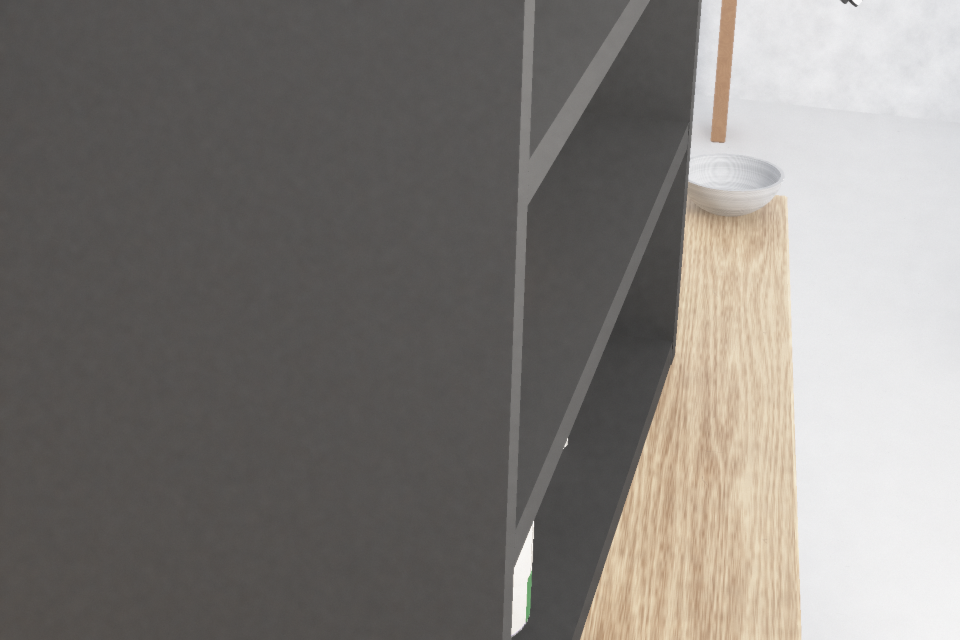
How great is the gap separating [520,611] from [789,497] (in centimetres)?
23.2

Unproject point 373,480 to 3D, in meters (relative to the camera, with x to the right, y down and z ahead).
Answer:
(-0.039, 0.059, 0.683)

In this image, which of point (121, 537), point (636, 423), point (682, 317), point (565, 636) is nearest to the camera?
point (121, 537)

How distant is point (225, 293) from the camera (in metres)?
0.665

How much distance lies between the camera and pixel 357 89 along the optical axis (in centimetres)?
62.2

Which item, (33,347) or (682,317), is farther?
(682,317)

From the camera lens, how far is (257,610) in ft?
2.360

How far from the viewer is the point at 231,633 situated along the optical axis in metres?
0.727

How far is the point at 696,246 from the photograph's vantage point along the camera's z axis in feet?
4.560

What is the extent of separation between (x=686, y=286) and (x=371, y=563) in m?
0.661

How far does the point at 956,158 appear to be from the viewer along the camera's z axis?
3809 millimetres

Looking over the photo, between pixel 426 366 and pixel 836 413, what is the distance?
2187mm

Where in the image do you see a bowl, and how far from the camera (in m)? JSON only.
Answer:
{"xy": [732, 183], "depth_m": 1.485}

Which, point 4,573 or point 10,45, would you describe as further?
point 4,573

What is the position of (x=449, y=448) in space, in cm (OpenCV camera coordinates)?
(-1.1, 4.6, 67.0)

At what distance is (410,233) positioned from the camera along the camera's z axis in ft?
2.096

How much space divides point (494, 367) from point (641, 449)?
1.497ft

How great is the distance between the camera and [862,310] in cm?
311.2
